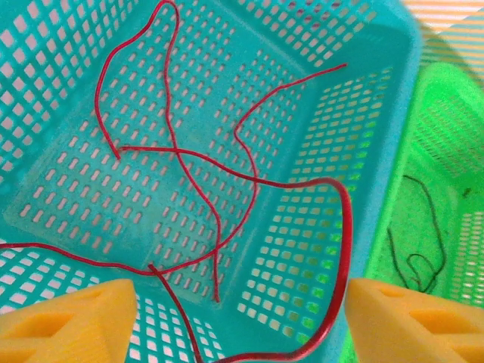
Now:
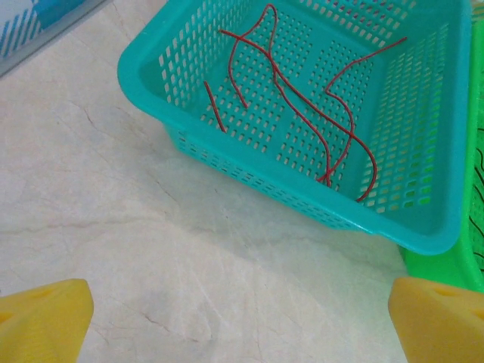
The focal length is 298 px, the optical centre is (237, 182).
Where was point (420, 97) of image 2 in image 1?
[339, 167]
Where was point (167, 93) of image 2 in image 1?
out of view
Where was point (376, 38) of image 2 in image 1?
[314, 55]
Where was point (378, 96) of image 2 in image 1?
[301, 135]
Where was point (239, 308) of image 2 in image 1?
out of view
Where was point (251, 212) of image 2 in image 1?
hidden
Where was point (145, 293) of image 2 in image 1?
out of view
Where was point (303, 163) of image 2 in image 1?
[190, 233]
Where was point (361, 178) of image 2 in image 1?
[258, 251]
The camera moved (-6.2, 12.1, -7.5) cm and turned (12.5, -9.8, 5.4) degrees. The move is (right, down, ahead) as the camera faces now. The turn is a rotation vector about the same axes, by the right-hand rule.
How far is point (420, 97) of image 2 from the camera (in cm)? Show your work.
Same point in image 1: (339, 167)
Lens distortion: small
Corrected for the turn = (339, 167) rotated by (-12.5, 9.8, -5.4) degrees = (403, 221)
Disparity in y = 221 - 97 = 124 px
Pixels from centre = 221 - 182 = 39 px
Depth = (focal length * move down - pixels from centre * move ahead) / disparity = (298 * 12.1 - 39 * (-7.5)) / 124 = (3605.8 - (-292.5)) / 124 = 3898.3 / 124 = 31.4 cm
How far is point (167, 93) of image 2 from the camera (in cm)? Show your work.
Same point in image 1: out of view, so can't triangulate
Depth by eye: about 24.8 cm
